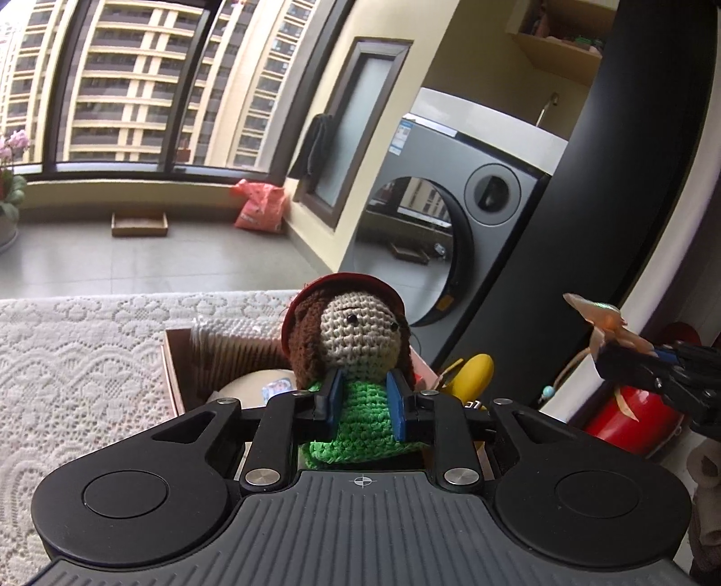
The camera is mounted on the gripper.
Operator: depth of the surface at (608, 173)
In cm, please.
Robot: Around 65.3 centimetres.
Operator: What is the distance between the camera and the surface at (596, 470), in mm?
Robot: The camera is 52 millimetres from the surface at (596, 470).
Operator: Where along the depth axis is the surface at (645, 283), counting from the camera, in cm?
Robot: About 61.2 centimetres.
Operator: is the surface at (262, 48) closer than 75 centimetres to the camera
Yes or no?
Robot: No.
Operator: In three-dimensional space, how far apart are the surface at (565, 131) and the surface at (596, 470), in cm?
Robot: Roughly 169.9 centimetres in a straight line.
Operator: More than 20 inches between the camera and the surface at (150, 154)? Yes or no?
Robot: Yes.
